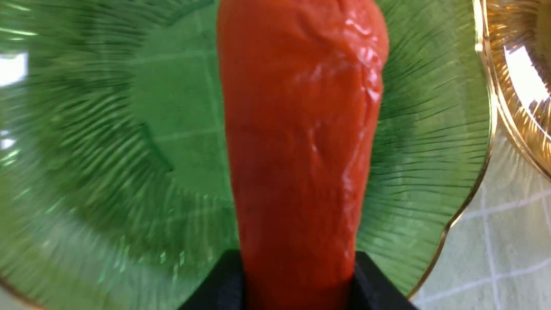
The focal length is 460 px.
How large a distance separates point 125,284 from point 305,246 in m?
0.14

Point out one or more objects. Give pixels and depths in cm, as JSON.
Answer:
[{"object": "carrot", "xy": [304, 135], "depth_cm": 8.1}]

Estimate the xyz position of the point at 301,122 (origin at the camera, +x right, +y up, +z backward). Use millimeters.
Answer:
(4, 6, -80)

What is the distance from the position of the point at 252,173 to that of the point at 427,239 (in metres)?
0.17

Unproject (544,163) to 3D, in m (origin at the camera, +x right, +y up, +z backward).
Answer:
(0.147, -0.005, -0.250)

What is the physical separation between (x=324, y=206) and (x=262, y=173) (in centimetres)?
1.3

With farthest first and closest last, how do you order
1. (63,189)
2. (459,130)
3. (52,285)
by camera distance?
(459,130) → (63,189) → (52,285)

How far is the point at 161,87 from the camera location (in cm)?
23.0

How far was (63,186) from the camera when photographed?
0.21m

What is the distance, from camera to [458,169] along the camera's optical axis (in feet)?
0.77

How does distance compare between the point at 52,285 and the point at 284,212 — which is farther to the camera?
the point at 52,285

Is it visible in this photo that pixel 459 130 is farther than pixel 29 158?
Yes

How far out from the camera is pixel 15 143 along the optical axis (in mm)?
197

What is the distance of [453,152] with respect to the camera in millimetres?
240

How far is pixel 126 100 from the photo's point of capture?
0.23 meters

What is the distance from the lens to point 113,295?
19.6cm

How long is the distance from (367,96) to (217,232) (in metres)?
0.16

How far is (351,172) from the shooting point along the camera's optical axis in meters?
0.09
